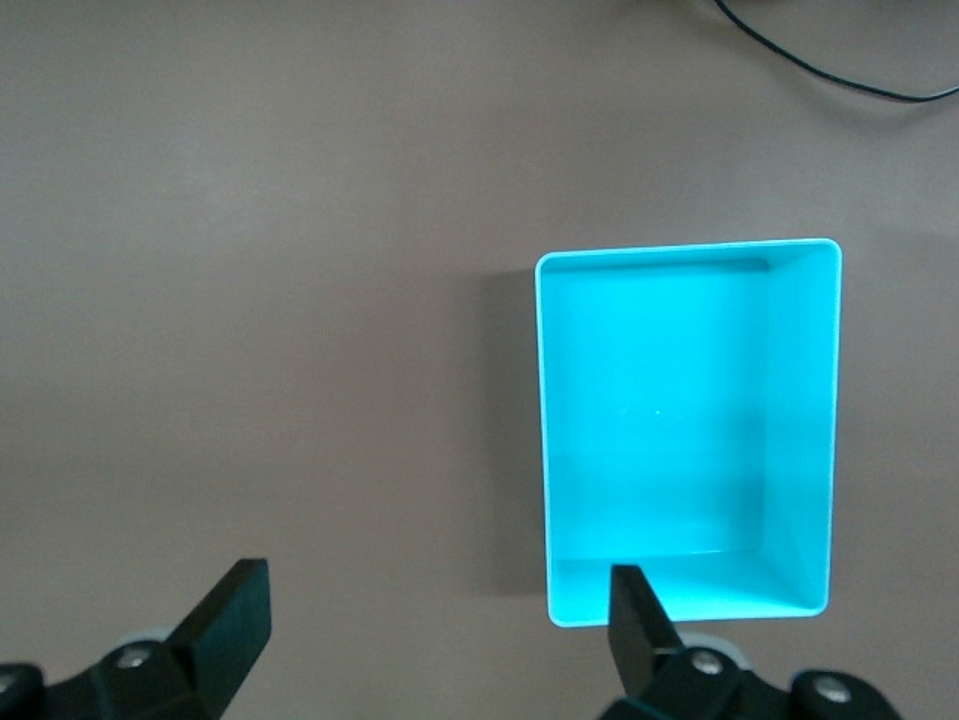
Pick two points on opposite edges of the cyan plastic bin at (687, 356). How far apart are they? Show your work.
Actual size: about 25.6 cm
Edge pixels: (543, 438), (834, 427)
Size in the image = sqrt((834 - 543)^2 + (438 - 427)^2) = 291 px
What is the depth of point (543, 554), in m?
0.603
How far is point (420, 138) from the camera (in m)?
0.547
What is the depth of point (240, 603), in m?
0.132
